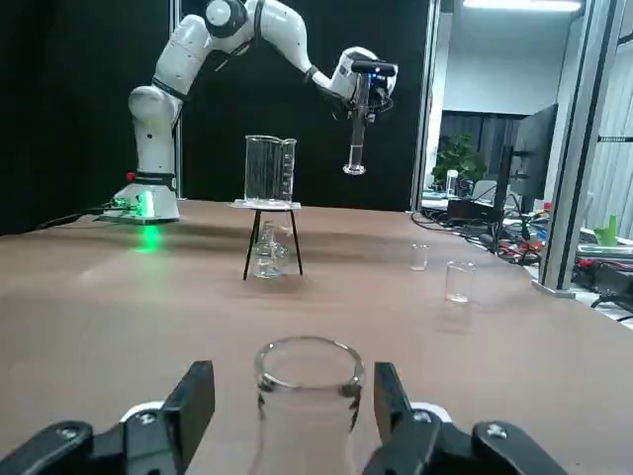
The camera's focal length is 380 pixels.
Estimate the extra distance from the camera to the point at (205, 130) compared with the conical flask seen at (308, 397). Around 169.5 centimeters
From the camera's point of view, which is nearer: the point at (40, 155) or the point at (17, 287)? The point at (17, 287)
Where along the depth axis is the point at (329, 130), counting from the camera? Around 179.4 centimeters
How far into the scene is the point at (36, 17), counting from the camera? Around 93.0 centimeters
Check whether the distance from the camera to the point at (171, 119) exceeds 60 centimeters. Yes
